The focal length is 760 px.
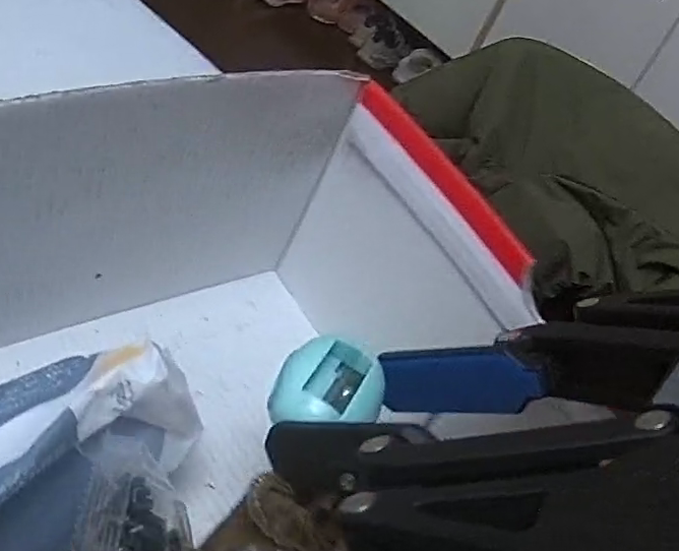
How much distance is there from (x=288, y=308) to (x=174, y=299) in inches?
2.05

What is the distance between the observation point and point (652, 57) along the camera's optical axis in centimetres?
165.4

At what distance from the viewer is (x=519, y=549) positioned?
107 millimetres

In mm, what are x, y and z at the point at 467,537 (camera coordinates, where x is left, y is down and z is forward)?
(-22, 41, 116)

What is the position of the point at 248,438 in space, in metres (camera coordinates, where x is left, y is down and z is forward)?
(0.034, 0.061, 0.281)

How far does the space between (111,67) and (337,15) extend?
2009 mm

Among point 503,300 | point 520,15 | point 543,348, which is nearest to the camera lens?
point 543,348

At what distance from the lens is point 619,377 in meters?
0.180

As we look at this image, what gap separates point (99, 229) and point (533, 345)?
0.147 m

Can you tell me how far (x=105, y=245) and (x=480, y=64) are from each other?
53.4 centimetres

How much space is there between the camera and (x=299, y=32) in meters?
2.229

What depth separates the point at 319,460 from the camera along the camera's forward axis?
18.3cm

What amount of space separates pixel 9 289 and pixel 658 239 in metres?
0.571

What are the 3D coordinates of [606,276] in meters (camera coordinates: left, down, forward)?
(-0.248, -0.008, 0.673)

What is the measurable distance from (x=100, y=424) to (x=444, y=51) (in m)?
2.052

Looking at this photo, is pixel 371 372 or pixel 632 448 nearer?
pixel 632 448

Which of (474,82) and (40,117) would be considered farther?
(474,82)

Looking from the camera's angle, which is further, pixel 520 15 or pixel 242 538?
pixel 520 15

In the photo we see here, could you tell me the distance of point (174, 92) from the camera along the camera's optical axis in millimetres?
229

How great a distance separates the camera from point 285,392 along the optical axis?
20.8 cm

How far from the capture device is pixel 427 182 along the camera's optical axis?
26.7cm

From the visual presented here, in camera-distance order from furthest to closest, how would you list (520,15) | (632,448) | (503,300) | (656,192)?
1. (520,15)
2. (656,192)
3. (503,300)
4. (632,448)

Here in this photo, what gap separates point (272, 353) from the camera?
12.35 inches
